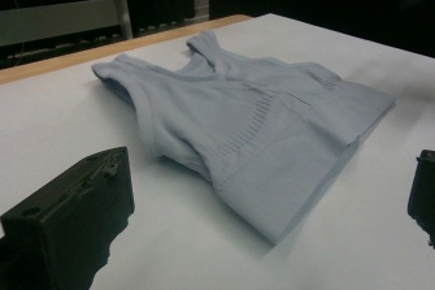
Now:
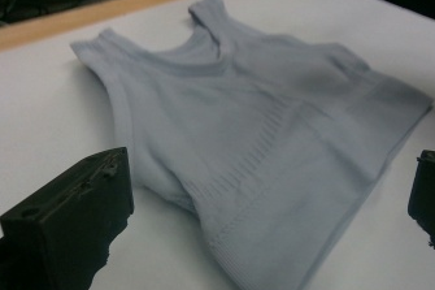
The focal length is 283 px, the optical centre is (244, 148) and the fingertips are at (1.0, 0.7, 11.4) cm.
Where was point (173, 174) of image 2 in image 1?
[185, 141]
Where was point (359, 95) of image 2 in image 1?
[333, 95]
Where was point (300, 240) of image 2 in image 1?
[292, 188]
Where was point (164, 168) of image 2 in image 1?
[178, 138]
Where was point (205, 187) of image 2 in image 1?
[212, 149]
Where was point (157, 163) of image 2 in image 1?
[172, 134]
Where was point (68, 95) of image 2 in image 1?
[90, 103]
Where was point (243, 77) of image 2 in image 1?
[236, 81]
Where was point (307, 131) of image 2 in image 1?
[291, 114]
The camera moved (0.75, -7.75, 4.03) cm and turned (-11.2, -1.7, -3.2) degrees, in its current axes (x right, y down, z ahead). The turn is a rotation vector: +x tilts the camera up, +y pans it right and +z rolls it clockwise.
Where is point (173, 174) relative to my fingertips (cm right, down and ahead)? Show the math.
Match in image 1: (185, 141)
Lens distortion: small
Without the rotation = (185, 141) rotated by (11.2, 1.7, 3.2) degrees = (194, 82)
Shift in y = 82 - 174 = -92 px
Pixels from centre = 82 - 148 = -66 px
Depth = (focal length * move down - pixels from centre * move ahead) / shift = (283 * (-7.75) - (-66) * 4.03) / (-92) = (-2193.25 - (-265.98)) / (-92) = -1927.27 / (-92) = 20.9 cm
Right of the camera = (x - centre x) * depth / focal length = (173 - 244) * 20.9 / 283 = -5.2 cm
Down from the camera = (y - centre y) * depth / focal length = (174 - 148) * 20.9 / 283 = 1.9 cm
From the fingertips = (right, down, depth) - fingertips = (-5.2, 1.9, 20.9) - (1.0, 0.7, 11.4) = (-6.2, 1.2, 9.5) cm
Between the fingers? no
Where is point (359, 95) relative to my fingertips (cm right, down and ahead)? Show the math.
Match in image 1: (333, 95)
Lens distortion: small
Without the rotation = (333, 95) rotated by (11.2, 1.7, 3.2) degrees = (352, 40)
Shift in y = 40 - 95 = -55 px
Pixels from centre = 40 - 148 = -108 px
Depth = (focal length * move down - pixels from centre * move ahead) / shift = (283 * (-7.75) - (-108) * 4.03) / (-55) = (-2193.25 - (-435.24)) / (-55) = -1758.01 / (-55) = 32.0 cm
Right of the camera = (x - centre x) * depth / focal length = (359 - 244) * 32.0 / 283 = 13.0 cm
Down from the camera = (y - centre y) * depth / focal length = (95 - 148) * 32.0 / 283 = -6.0 cm
From the fingertips = (right, down, depth) - fingertips = (13.0, -6.0, 32.0) - (1.0, 0.7, 11.4) = (12.0, -6.7, 20.6) cm
Between the fingers? no
